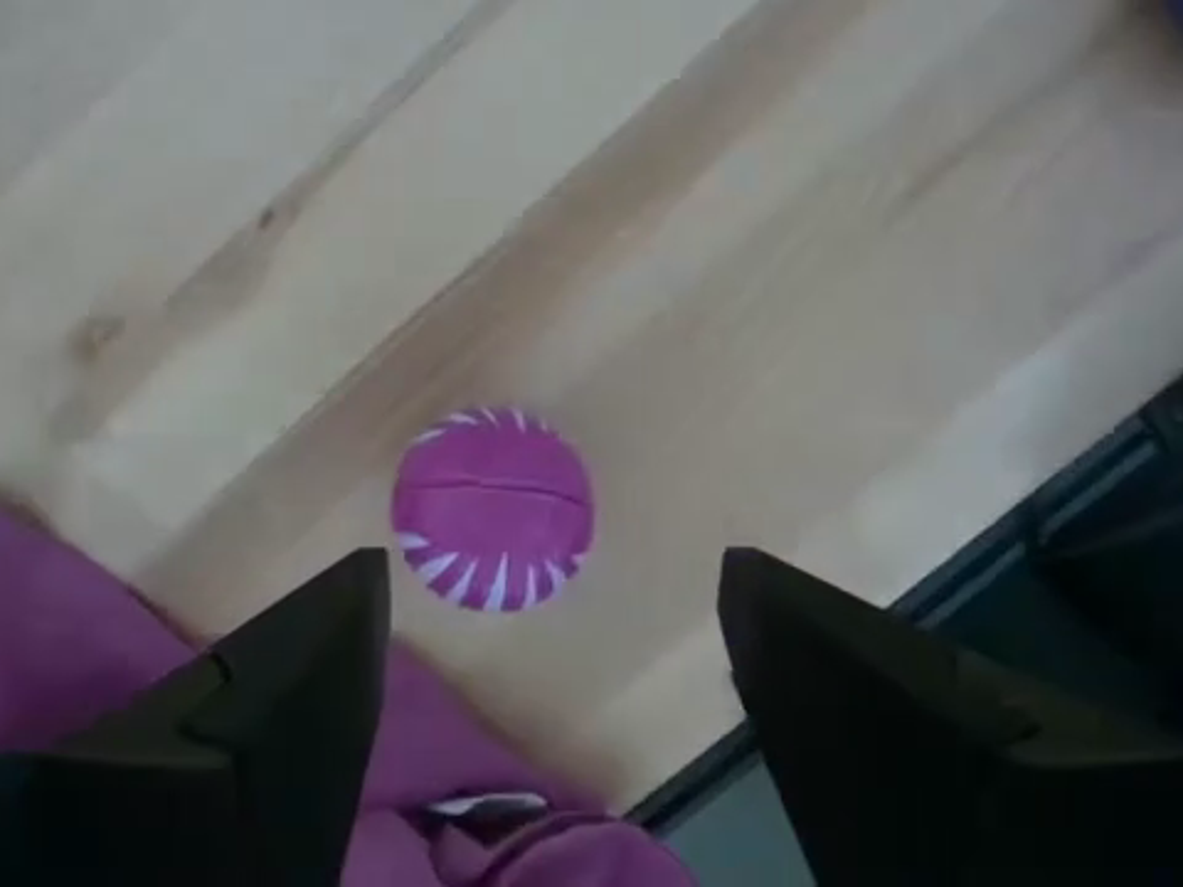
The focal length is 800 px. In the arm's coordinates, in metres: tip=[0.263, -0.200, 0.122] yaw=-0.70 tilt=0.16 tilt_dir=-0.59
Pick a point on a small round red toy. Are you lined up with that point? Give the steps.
Small round red toy: pixel (491, 503)
Where the gripper would land: (453, 373)
Gap right in the image ≈ 0.004 m
Gap up in the image ≈ -0.024 m
Image right, in the arm's axes = (cos(yaw), sin(yaw)) = (cos(-0.70), sin(-0.70)) = (0.765, -0.644)
Image up, in the arm's axes = (-sin(yaw), cos(yaw)) = (0.644, 0.765)
Move = gap right × image right + gap up × image up = 0.004 × (0.765, -0.644) + (-0.024) × (0.644, 0.765) = (-0.012, -0.021) m
New position = tip + move = (0.263, -0.200) + (-0.012, -0.021) = (0.251, -0.221) m
Distance to move = √((-0.012)² + (-0.021)²) = 0.024 m
Lined up (within 0.02 m)? 0.024 ≥ 0.02, so no
